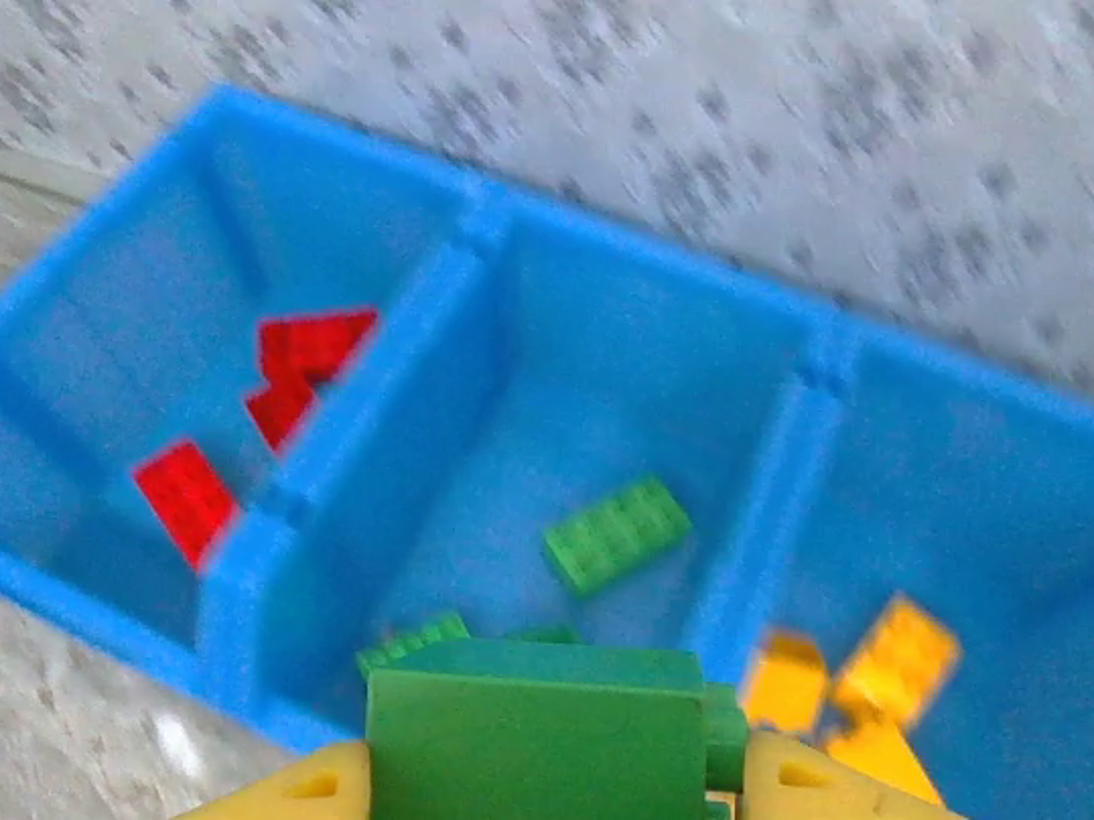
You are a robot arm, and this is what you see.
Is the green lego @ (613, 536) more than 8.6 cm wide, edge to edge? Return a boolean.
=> false
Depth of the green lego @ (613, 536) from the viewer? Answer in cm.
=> Estimated at 37 cm.
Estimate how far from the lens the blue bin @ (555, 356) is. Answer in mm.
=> 402 mm, roughly.
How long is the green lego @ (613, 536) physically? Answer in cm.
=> 6 cm or so.
